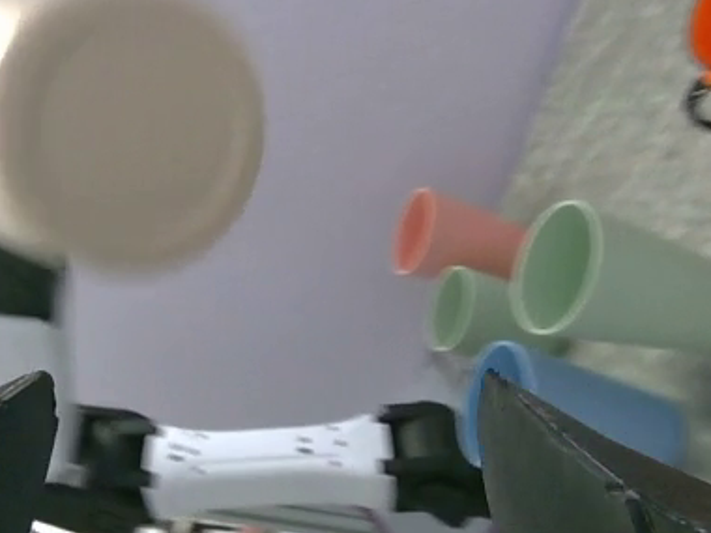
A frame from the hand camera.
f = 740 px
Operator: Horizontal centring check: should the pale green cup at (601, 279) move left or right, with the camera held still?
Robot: left
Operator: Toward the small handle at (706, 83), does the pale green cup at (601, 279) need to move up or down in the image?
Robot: up
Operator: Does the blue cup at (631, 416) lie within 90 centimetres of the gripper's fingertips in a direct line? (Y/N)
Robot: Y
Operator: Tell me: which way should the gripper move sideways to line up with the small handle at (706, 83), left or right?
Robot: right
